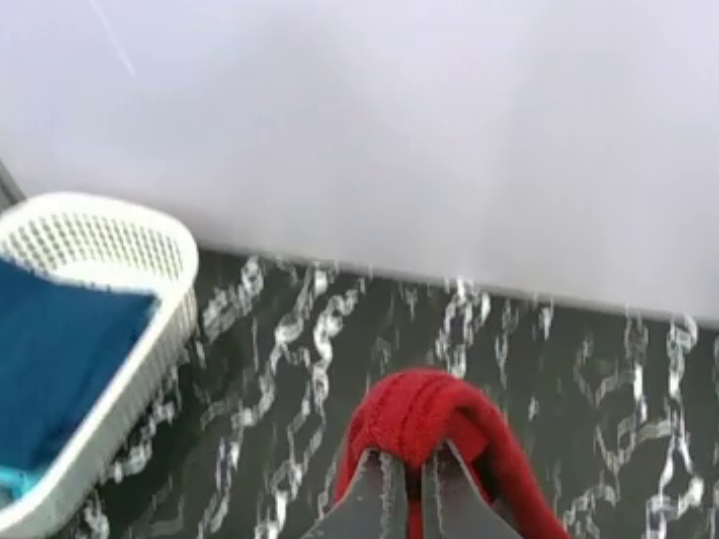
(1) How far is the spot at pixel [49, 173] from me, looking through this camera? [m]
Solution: That's 0.892 m.
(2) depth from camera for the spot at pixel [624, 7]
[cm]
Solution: Somewhere near 54.3 cm.
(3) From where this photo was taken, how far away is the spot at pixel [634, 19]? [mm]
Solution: Around 548 mm.
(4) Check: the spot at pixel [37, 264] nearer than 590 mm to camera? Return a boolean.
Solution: false
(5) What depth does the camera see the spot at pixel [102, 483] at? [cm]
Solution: Approximately 73.5 cm.
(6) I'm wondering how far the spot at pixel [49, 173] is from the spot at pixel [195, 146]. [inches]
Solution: Close to 8.1 in.
